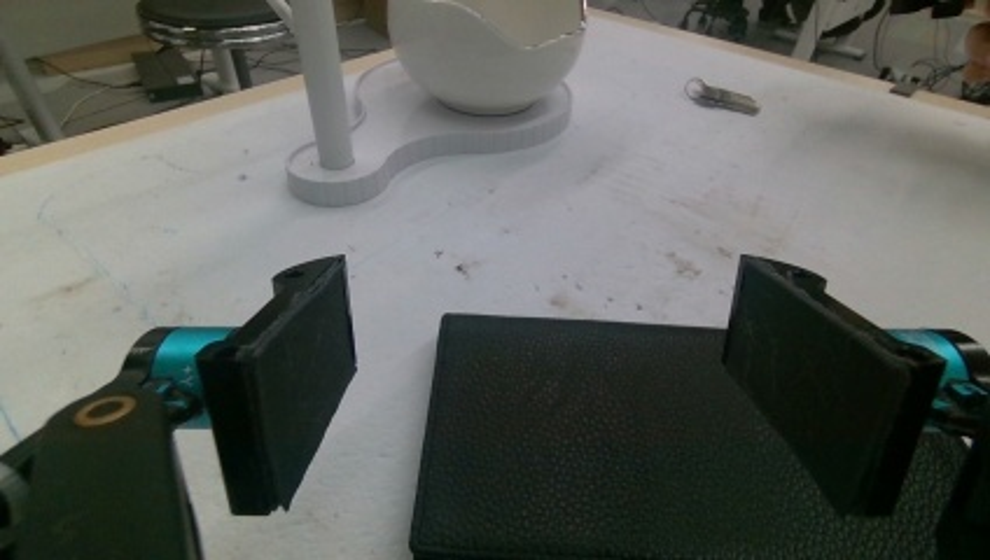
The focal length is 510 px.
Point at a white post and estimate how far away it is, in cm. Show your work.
Location: (318, 75)
Endpoints: (306, 86), (343, 81)
Size in pixels = sqrt((343 - 306)**2 + (86 - 81)**2) = 37 px
True size ~ 1.9 cm
Depth = focal length * true size / size in pixels = 510 * 1.9 / 37 = 26.2 cm
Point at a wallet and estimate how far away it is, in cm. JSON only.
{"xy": [605, 453], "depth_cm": 16.4}
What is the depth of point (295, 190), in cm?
29.2
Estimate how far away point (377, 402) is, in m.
0.194
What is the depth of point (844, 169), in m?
0.368
